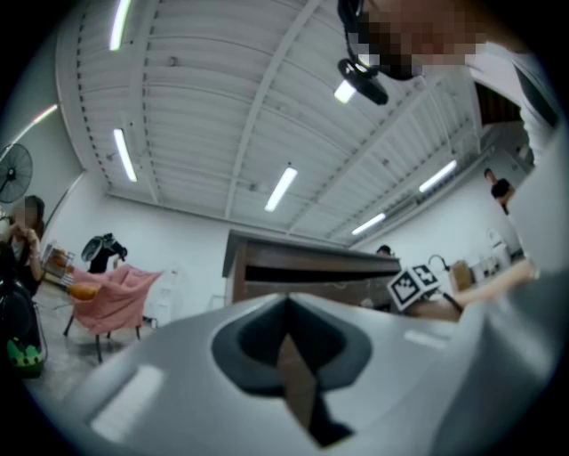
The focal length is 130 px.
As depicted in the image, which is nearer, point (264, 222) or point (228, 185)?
point (228, 185)

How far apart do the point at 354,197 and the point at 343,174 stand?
3.496 ft

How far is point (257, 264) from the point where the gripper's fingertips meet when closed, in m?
0.152

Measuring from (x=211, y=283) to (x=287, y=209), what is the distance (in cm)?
259.4

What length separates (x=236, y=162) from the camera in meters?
2.052

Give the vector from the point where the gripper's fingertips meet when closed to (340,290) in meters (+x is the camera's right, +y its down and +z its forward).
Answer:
(0.131, 0.102, 0.196)

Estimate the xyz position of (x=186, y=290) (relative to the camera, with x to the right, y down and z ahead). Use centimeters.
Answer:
(-209.5, 129.7, 228.5)

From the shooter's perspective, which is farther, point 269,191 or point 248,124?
point 269,191

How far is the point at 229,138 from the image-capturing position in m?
1.832

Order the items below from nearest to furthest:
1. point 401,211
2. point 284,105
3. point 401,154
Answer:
point 284,105 → point 401,154 → point 401,211

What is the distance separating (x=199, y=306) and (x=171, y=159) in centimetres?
300.4

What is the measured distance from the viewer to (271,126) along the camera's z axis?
1742mm

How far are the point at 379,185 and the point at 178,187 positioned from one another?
477.5 cm

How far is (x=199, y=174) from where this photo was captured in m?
2.336

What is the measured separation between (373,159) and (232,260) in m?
3.059

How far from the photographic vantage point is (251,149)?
2.045m

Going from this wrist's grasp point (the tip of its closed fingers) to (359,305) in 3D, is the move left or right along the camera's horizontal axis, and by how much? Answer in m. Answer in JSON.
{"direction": "right", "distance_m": 0.194}

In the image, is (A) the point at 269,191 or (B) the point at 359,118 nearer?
(B) the point at 359,118

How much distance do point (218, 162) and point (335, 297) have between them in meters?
2.729

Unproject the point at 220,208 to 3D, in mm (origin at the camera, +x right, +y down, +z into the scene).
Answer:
(-1738, -536, 3299)

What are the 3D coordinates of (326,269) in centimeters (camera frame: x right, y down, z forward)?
(10.2, 10.1, 32.0)

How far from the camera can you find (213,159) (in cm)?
212.5

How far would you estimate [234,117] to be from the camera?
1.555m

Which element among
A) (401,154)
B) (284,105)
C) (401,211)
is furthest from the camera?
(401,211)

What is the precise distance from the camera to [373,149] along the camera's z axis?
6.026 feet

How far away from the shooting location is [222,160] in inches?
85.18

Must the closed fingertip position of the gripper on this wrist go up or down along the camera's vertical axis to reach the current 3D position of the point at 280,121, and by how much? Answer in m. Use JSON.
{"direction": "up", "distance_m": 1.658}
